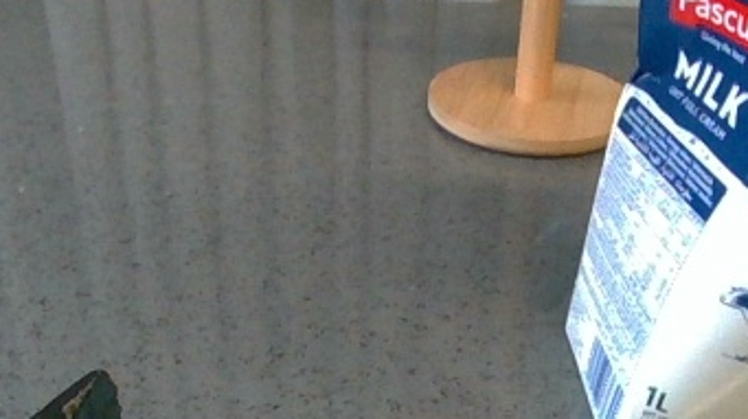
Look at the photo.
how far ahead of the gripper tips is the wooden stand @ x=534, y=104 along its axis
Measure in cm.
Roughly 41.3 cm
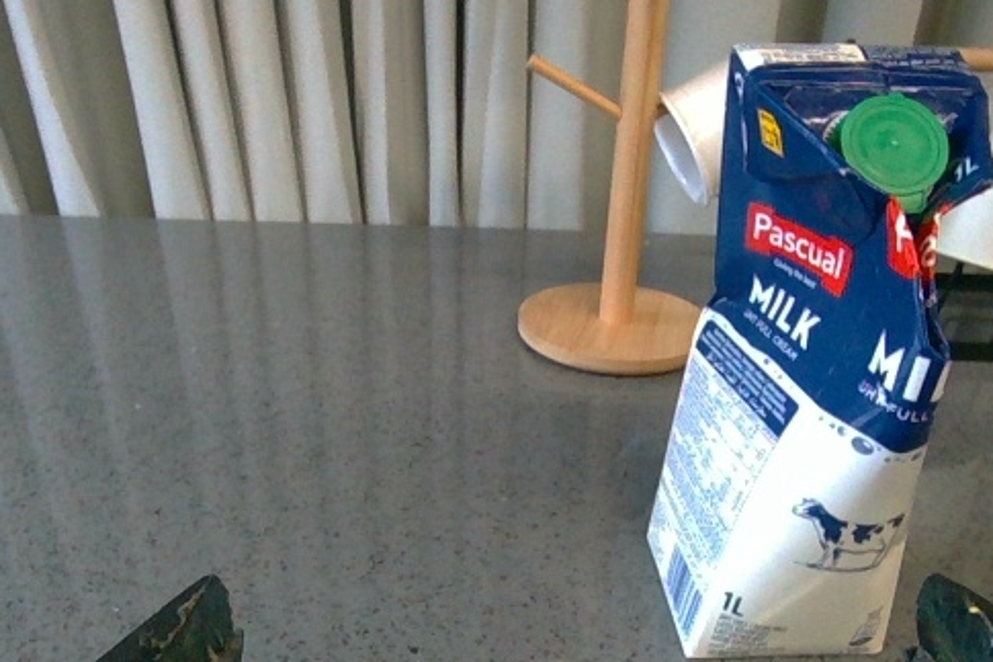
how far ahead of the gripper tips is the green cap along its axis
Measure in cm.
Roughly 15.3 cm
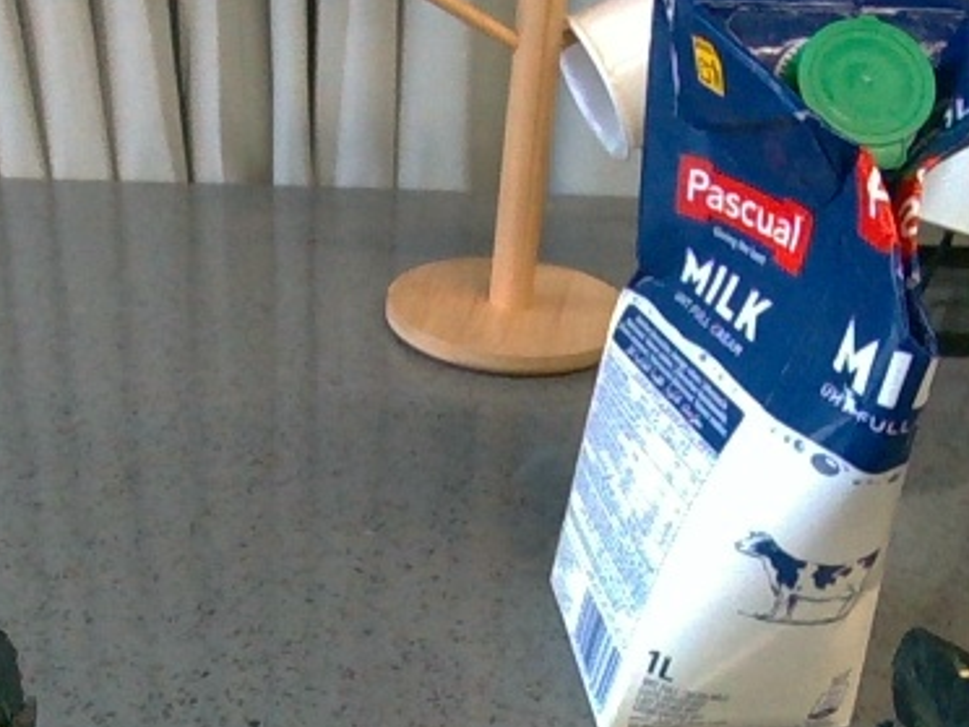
how far ahead of the gripper tips is the green cap along its axis
Measure in cm.
Roughly 15.1 cm
